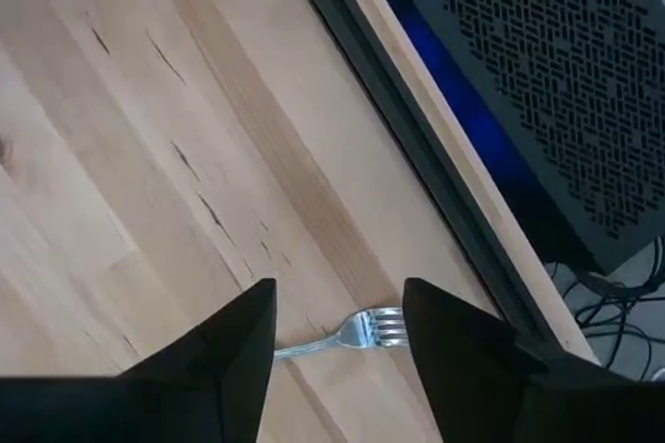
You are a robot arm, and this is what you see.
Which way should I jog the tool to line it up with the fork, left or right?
right

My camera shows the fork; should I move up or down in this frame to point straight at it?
down

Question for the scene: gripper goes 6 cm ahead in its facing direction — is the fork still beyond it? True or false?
true

